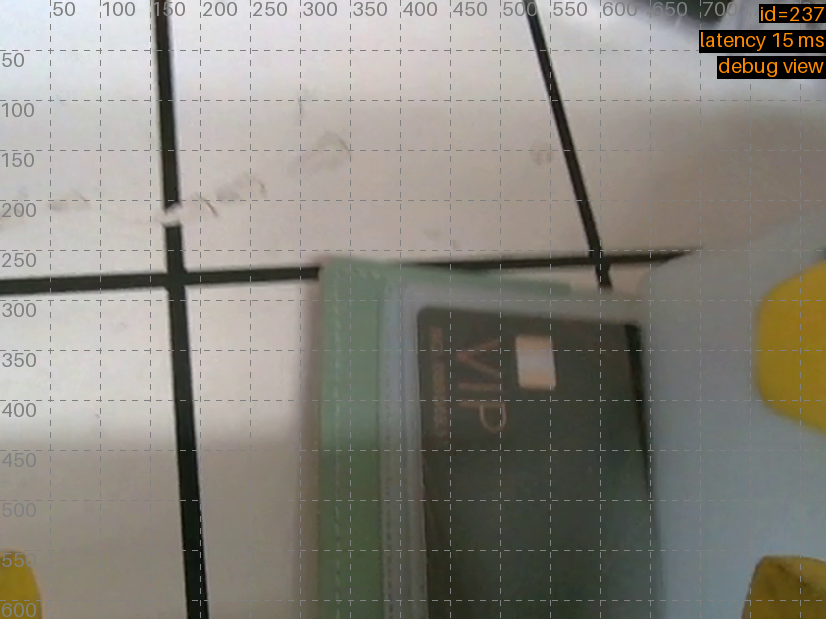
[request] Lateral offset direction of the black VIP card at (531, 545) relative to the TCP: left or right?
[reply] right
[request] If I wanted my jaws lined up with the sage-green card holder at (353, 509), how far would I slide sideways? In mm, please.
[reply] 7 mm to the left
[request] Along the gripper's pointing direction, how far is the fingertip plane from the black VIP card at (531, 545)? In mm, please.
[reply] about 38 mm
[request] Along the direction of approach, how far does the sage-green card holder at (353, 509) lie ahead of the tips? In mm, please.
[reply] about 41 mm
